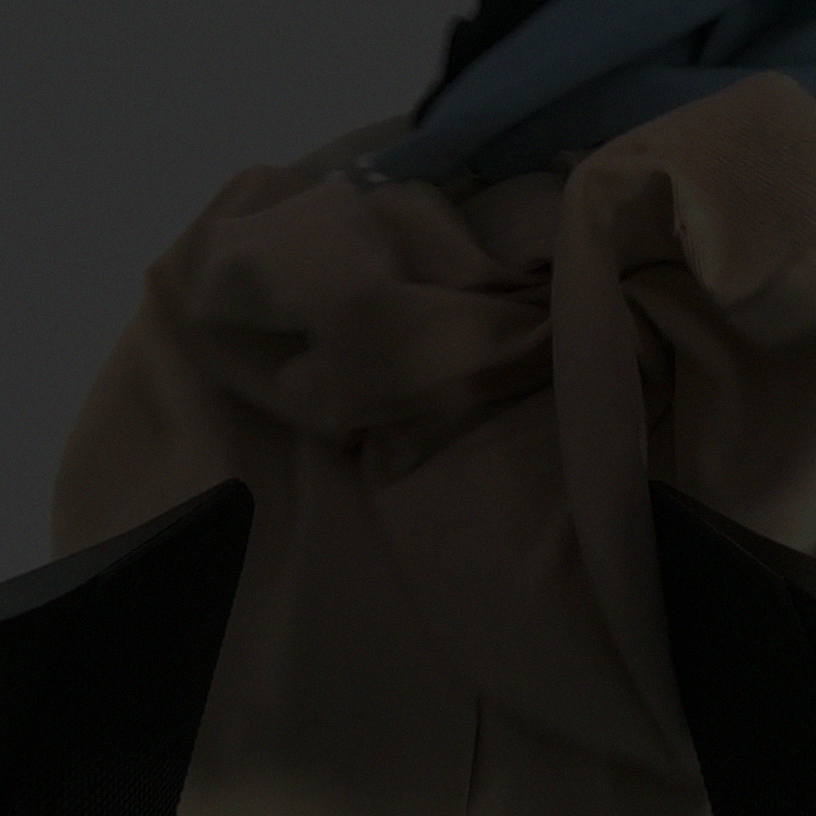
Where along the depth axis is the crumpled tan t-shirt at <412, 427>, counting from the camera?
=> Somewhere near 17.0 centimeters.
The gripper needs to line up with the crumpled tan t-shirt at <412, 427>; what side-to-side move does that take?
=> Roughly 0.9 centimeters to the left.
